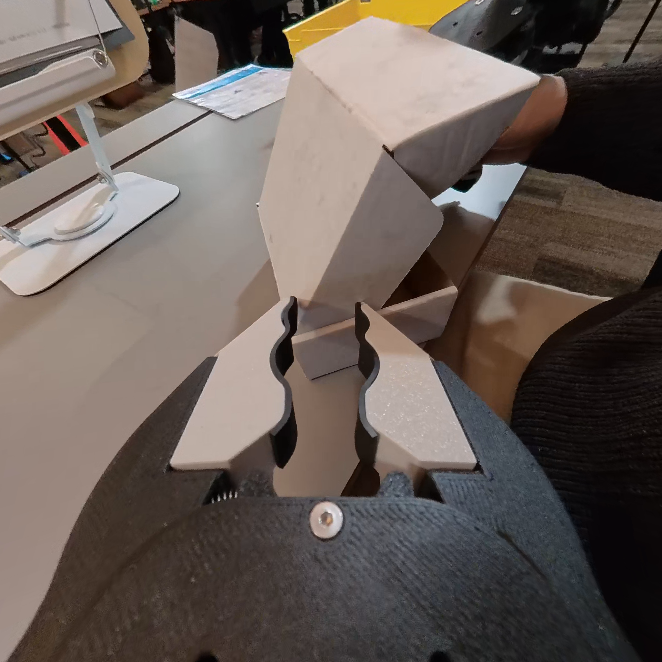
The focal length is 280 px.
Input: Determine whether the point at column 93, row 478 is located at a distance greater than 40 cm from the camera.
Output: No.
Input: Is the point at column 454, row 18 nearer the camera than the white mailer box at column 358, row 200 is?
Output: No.
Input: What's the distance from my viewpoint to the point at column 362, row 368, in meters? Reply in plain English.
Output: The range from the camera to the point at column 362, row 368 is 0.112 m.
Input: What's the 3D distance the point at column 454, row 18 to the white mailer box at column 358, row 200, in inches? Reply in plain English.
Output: In the real scene, the point at column 454, row 18 and the white mailer box at column 358, row 200 are separated by 8.0 in, point to point.
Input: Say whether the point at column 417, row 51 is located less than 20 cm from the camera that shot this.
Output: Yes.
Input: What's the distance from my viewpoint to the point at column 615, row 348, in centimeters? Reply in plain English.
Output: Seen from the camera, the point at column 615, row 348 lies at a depth of 18.3 cm.
